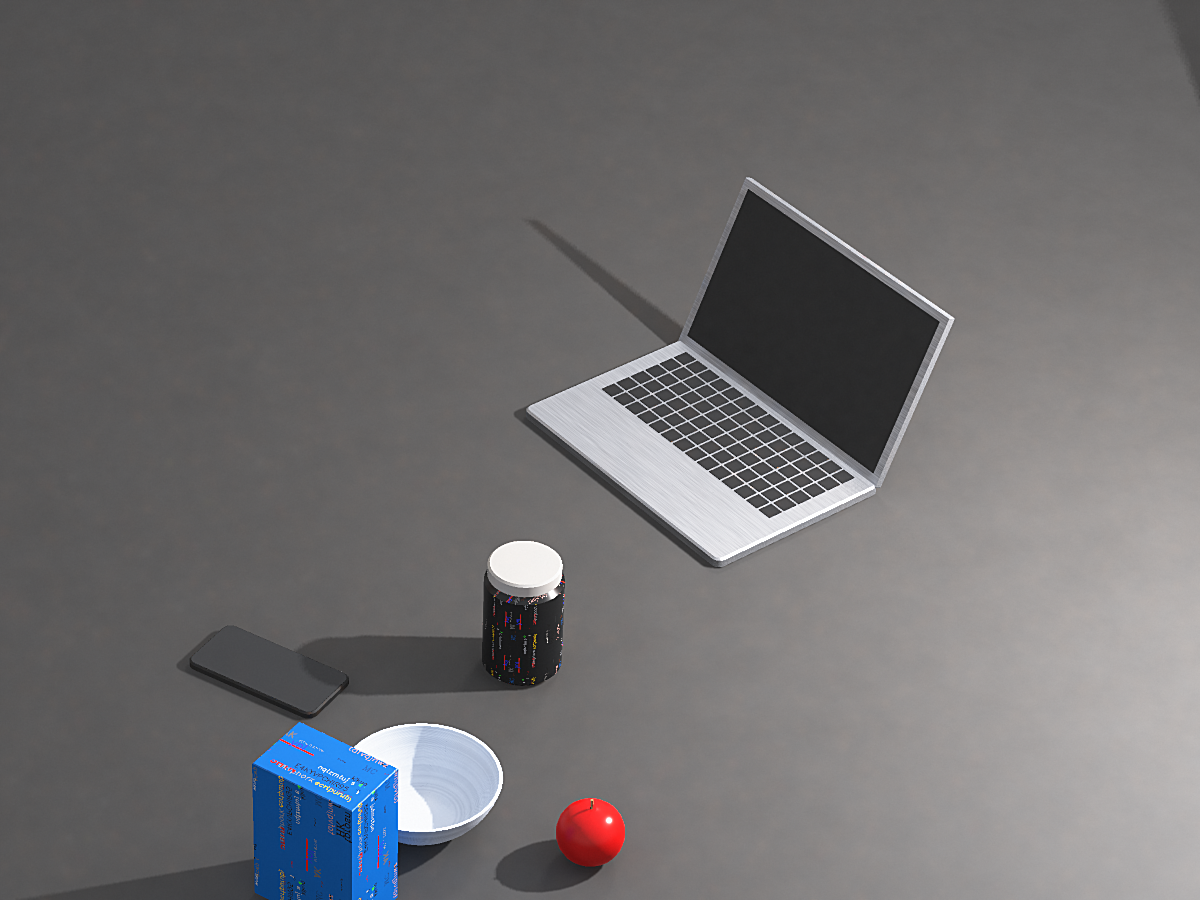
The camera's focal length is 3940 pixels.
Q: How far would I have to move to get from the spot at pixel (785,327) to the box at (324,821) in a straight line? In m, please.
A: about 0.90 m
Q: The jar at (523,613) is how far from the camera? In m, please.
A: about 3.59 m
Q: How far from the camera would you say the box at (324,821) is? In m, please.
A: about 3.30 m
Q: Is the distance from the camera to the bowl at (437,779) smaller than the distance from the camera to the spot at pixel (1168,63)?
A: yes
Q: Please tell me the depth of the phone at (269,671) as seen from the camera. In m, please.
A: about 3.64 m
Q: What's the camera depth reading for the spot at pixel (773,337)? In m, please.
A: about 3.99 m
